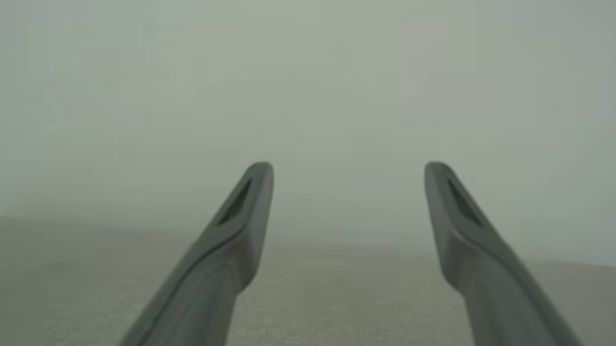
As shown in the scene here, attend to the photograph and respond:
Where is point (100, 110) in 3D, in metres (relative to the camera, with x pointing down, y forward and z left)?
(-0.110, 0.694, 0.358)

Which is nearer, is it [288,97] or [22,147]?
[288,97]

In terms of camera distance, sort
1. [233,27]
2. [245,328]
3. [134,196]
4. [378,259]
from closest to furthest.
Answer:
[245,328] → [378,259] → [233,27] → [134,196]

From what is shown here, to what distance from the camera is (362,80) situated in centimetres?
55.9

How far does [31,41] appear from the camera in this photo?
680 millimetres

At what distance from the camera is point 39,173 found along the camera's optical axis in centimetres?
78.5

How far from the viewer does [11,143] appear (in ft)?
2.55

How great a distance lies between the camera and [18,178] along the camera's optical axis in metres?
0.81

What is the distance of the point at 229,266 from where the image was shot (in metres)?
0.08

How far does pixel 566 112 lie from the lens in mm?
506

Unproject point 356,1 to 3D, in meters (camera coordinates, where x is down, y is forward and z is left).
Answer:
(-0.240, 0.522, -0.068)

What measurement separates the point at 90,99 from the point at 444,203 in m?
0.74

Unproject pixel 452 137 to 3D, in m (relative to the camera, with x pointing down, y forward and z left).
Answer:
(-0.054, 0.556, -0.215)

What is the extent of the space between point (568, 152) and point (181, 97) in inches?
23.68

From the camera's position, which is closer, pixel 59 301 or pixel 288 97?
pixel 59 301

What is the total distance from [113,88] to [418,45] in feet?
1.66

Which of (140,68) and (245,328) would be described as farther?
(140,68)

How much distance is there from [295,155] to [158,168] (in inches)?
10.01

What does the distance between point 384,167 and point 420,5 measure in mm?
240

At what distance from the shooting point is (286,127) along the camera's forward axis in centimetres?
61.5

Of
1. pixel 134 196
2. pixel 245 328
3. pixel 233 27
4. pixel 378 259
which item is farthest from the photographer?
pixel 134 196

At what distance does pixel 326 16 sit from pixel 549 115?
348mm

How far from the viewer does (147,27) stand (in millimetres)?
616
